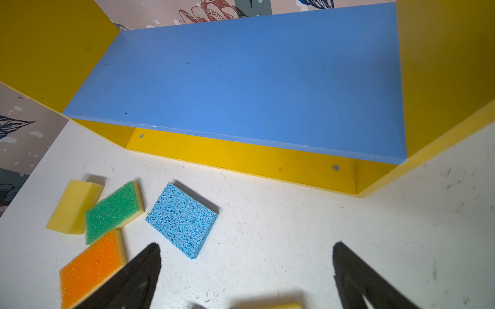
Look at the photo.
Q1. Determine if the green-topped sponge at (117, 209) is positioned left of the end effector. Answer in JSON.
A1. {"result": true}

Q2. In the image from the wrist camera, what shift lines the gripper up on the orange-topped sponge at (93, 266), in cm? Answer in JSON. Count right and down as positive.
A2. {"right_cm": -27.1, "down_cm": 22.3}

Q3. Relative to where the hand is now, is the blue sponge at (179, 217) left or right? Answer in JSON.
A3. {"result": "left"}

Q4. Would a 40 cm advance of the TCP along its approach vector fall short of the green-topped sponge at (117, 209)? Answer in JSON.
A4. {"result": false}

